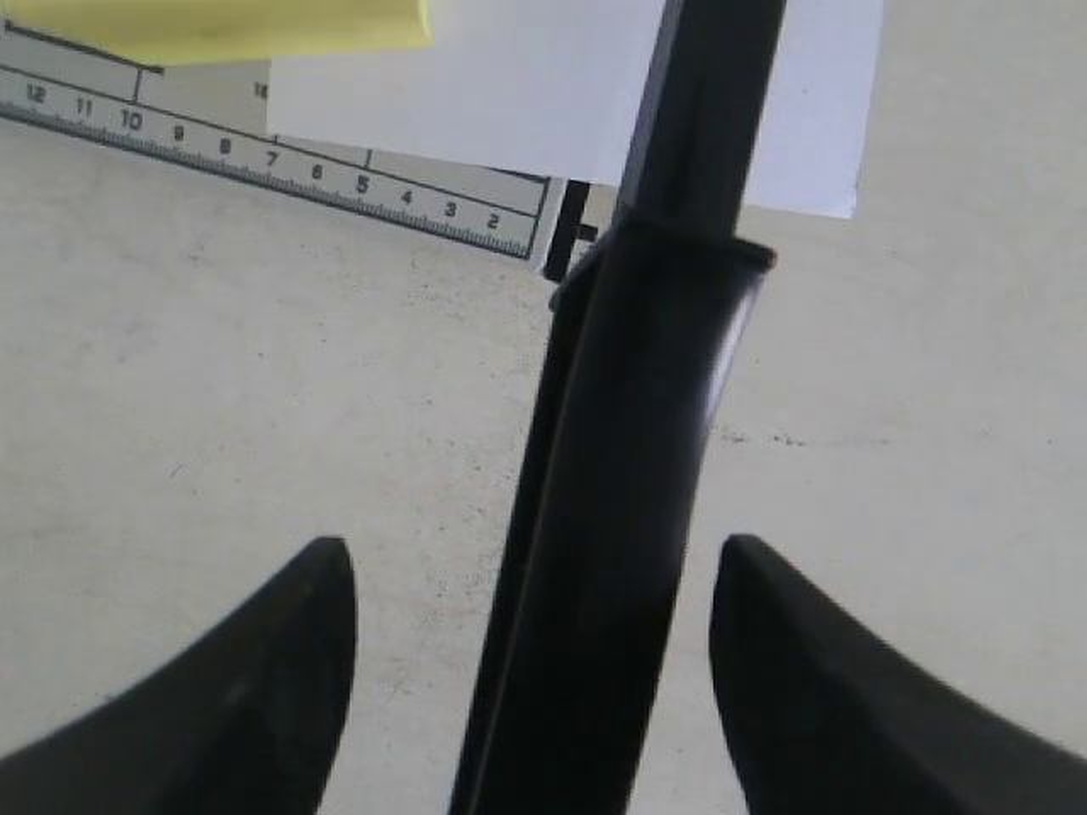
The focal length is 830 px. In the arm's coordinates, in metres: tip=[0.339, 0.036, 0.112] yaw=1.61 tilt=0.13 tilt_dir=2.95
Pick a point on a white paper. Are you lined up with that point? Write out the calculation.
White paper: at (527, 85)
Spot straight below the gripper: (537, 593)
Error right in the picture ≈ 0.000 m
Error up in the picture ≈ 0.077 m
Picture right, in the arm's axes = (cos(yaw), sin(yaw)) = (cos(1.61), sin(1.61)) = (-0.039, 0.999)
Picture up, in the arm's axes = (-sin(yaw), cos(yaw)) = (-0.999, -0.039)
Move = error right × picture right + error up × picture up = 0.000 × (-0.039, 0.999) + 0.077 × (-0.999, -0.039) = (-0.077, -0.003) m
New position = tip + move = (0.339, 0.036) + (-0.077, -0.003) = (0.262, 0.033) m
Length of the move = √((-0.077)² + (-0.003)²) = 0.077 m
Lined up (within 0.02 m)? 0.077 ≥ 0.02, so no
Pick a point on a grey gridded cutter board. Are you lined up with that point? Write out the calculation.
Grey gridded cutter board: at (194, 118)
Spot straight below the gripper: (537, 593)
Error right in the picture ≈ -0.072 m
Error up in the picture ≈ 0.068 m
Picture right, in the arm's axes = (cos(yaw), sin(yaw)) = (cos(1.61), sin(1.61)) = (-0.039, 0.999)
Picture up, in the arm's axes = (-sin(yaw), cos(yaw)) = (-0.999, -0.039)
Move = error right × picture right + error up × picture up = -0.072 × (-0.039, 0.999) + 0.068 × (-0.999, -0.039) = (-0.065, -0.075) m
New position = tip + move = (0.339, 0.036) + (-0.065, -0.075) = (0.274, -0.039) m
Length of the move = √((-0.065)² + (-0.075)²) = 0.099 m
Lined up (within 0.02 m)? 0.099 ≥ 0.02, so no
